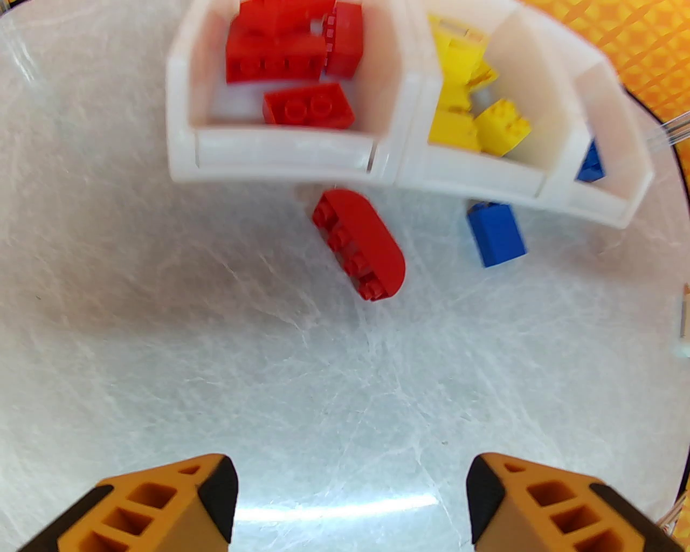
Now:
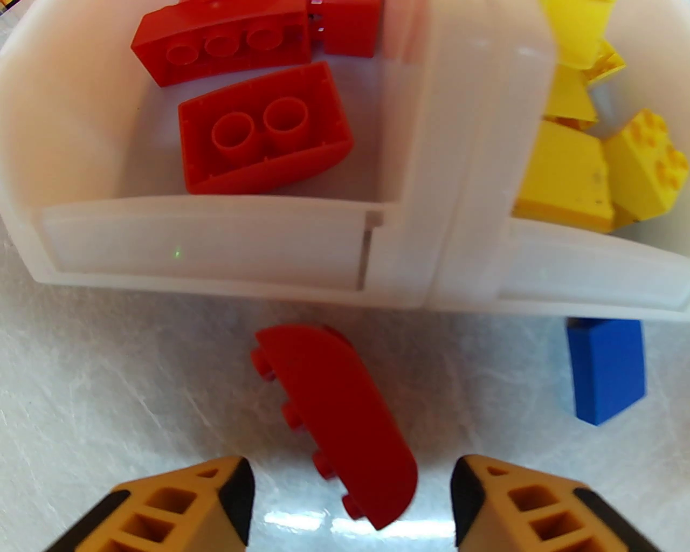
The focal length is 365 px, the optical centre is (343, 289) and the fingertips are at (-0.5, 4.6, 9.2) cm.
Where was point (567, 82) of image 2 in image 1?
[455, 90]
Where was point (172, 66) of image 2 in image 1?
[240, 72]
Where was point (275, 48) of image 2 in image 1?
[303, 71]
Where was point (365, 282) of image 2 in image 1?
[370, 169]
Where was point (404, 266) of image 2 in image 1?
[387, 162]
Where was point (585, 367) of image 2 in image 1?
[483, 235]
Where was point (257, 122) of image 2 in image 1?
[307, 108]
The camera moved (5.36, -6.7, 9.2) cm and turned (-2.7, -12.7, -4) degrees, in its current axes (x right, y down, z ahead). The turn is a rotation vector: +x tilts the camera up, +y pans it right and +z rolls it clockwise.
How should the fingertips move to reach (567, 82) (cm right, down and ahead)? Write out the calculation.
In image 1: (455, 90)
Lens distortion: too large to triangulate
Estimated depth ≈ 8.6 cm
Right of the camera ≈ 7.5 cm
Down from the camera ≈ -6.9 cm
Offset = (right, down, depth) − fingertips = (7.5, -6.9, 8.6) − (-0.5, 4.6, 9.2) = (8.0, -11.5, -0.6) cm
Between the fingers? no
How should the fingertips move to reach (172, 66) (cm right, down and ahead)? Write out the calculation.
In image 1: (240, 72)
Lens distortion: too large to triangulate
Estimated depth ≈ 10.5 cm
Right of the camera ≈ -6.5 cm
Down from the camera ≈ -8.5 cm
Offset = (right, down, depth) − fingertips = (-6.5, -8.5, 10.5) − (-0.5, 4.6, 9.2) = (-6.0, -13.1, 1.3) cm
Between the fingers? no
